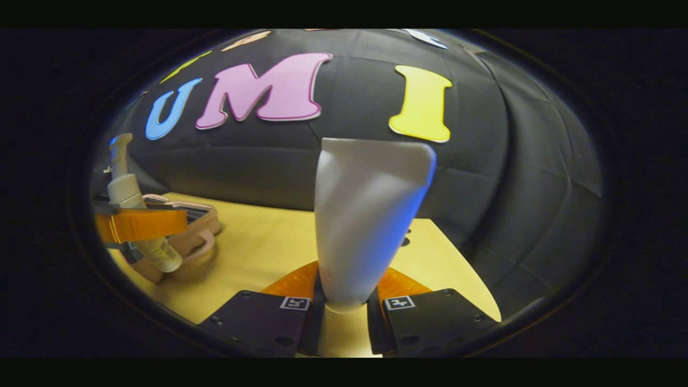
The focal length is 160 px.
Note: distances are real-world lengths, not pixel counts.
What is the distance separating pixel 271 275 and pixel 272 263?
0.092 ft

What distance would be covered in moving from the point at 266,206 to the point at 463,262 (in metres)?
0.556

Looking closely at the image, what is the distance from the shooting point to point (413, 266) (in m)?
0.258

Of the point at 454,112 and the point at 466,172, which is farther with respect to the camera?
the point at 466,172

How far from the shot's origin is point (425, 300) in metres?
0.064

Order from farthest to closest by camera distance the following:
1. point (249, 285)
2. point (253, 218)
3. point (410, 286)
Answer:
point (253, 218) → point (249, 285) → point (410, 286)

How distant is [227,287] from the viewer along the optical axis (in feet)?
0.513

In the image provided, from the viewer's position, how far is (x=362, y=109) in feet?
1.031

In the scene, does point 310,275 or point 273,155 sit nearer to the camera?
point 310,275

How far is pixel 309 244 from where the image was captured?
0.310m

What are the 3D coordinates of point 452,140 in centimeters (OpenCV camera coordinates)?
(31.2, -21.4, 34.1)

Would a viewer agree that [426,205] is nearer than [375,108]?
No

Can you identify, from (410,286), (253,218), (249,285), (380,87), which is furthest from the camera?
(253,218)

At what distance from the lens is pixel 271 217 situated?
0.391 meters

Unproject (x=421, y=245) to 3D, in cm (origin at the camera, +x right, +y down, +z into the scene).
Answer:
(17.5, 9.9, 33.1)

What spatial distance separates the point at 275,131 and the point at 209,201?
37.6 centimetres

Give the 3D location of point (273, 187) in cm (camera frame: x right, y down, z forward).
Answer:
(-19.9, -6.3, 42.4)

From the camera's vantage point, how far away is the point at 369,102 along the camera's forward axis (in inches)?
11.88

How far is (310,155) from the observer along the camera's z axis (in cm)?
37.8

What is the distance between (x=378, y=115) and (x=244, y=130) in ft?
1.144

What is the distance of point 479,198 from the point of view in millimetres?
430

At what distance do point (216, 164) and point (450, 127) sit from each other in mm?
718

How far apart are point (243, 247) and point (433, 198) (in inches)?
20.26
